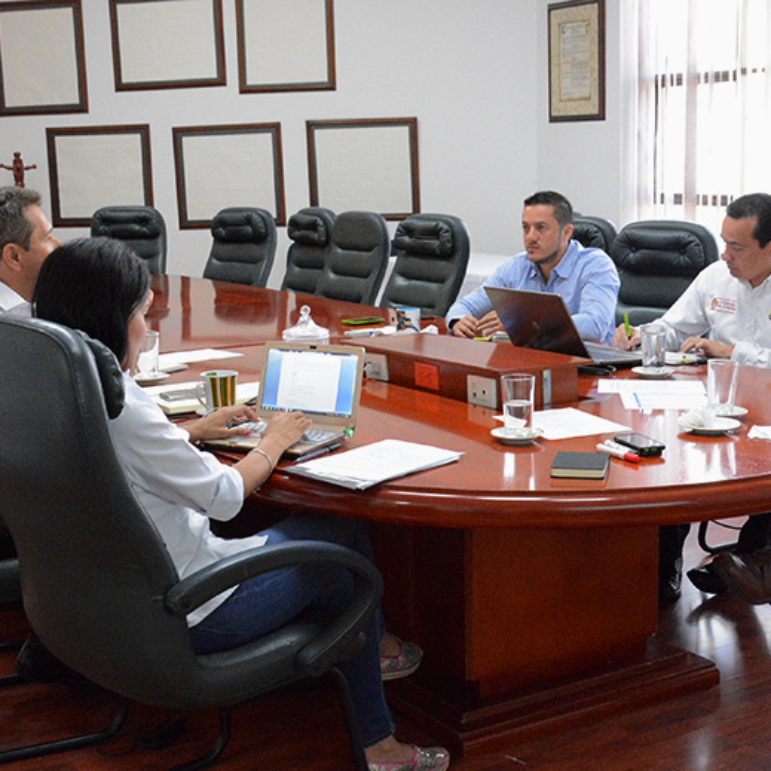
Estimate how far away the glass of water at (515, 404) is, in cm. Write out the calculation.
Endpoints: (517, 373), (520, 429)
Actual span ≈ 11.3 cm
Apparent span = √((520 − 517)² + (429 − 373)²) = 56 px
Focal length ≈ 1160 px
Depth = focal length × actual span / apparent span = 1160 × 11.3 / 56 = 234.1 cm
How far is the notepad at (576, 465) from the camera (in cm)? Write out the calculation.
Endpoints: (551, 465), (608, 466)
Actual span ≈ 9.9 cm
Apparent span = √((608 − 551)² + (466 − 465)²) = 57 px
Depth = focal length × actual span / apparent span = 1160 × 9.9 / 57 = 201.5 cm
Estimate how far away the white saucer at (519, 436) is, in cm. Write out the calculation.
Endpoints: (492, 436), (541, 436)
Actual span ≈ 9.4 cm
Apparent span = 541 − 492 = 49 px
Depth = focal length × actual span / apparent span = 1160 × 9.4 / 49 = 222.5 cm
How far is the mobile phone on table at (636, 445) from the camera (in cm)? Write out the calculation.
Endpoints: (616, 435), (661, 455)
Actual span ≈ 9.0 cm
Apparent span = √((661 − 616)² + (455 − 435)²) = 49 px
Depth = focal length × actual span / apparent span = 1160 × 9.0 / 49 = 213.1 cm
